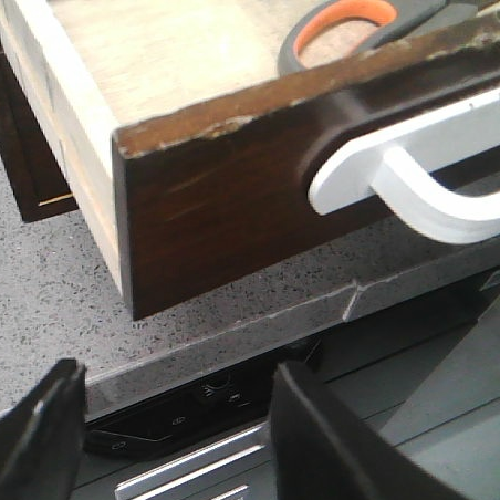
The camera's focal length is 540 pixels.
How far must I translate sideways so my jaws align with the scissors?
About 0.097m to the right, I think.
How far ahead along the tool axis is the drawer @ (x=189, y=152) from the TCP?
About 0.030m, forward only.
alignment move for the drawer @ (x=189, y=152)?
Shift 0.003m to the right and 0.047m up.
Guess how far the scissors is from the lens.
I'd say 0.241m.
